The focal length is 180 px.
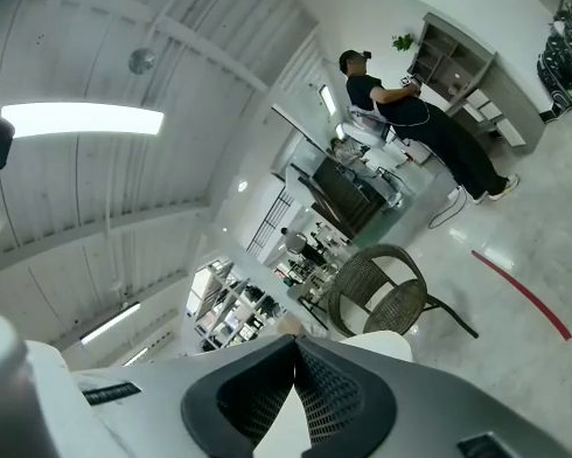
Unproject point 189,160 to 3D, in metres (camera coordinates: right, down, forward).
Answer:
(-1.167, -0.840, 1.970)

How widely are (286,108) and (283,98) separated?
0.23m

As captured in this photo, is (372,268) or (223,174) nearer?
(372,268)

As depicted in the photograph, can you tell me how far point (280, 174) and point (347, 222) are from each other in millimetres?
4558

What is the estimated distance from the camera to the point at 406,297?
64.6cm

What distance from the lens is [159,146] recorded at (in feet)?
4.95

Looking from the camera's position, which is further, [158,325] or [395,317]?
[158,325]

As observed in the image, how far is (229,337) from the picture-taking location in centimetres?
260.9

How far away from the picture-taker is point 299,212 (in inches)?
293.30

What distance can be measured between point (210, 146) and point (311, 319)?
2.52m

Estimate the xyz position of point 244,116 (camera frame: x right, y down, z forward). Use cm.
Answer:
(-53.8, -144.4, 206.8)

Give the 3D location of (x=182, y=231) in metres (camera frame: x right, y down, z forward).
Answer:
(-1.693, 0.026, 2.694)

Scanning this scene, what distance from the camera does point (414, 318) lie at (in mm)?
479

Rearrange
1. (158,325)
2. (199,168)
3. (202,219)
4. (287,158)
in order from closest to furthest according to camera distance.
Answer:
(199,168) < (202,219) < (158,325) < (287,158)

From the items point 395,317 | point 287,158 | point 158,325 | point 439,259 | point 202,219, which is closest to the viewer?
point 395,317

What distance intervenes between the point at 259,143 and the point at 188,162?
5.74 metres

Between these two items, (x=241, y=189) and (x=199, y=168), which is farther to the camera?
(x=241, y=189)

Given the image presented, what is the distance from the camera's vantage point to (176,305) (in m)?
4.00

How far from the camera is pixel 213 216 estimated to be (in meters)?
2.75

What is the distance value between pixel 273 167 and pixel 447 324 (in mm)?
7675

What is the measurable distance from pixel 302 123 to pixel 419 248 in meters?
2.90

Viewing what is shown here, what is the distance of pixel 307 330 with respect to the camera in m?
1.65

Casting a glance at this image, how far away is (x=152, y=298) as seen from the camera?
2.64 metres
